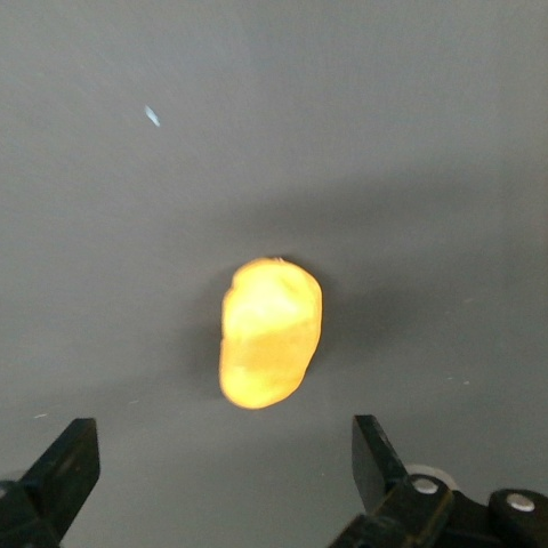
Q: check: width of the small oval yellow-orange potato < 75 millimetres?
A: Yes.
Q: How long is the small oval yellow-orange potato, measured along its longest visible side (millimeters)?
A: 86 millimetres.
